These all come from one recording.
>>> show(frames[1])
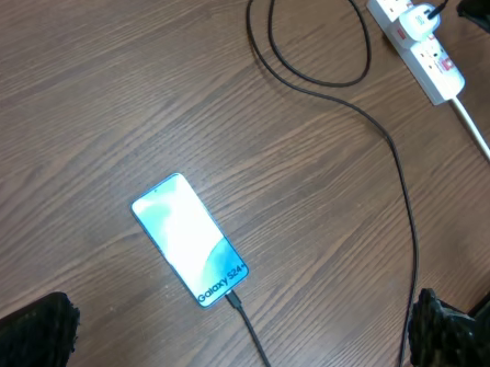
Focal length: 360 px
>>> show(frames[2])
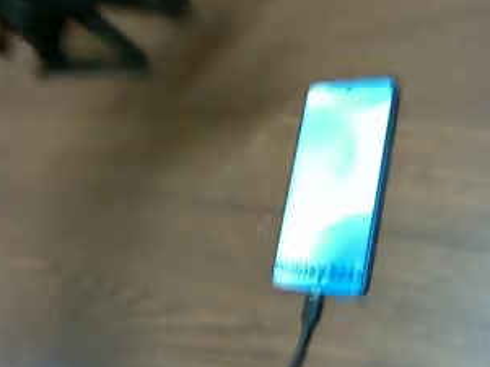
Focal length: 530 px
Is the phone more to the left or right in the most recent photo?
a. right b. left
a
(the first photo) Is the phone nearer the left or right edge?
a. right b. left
b
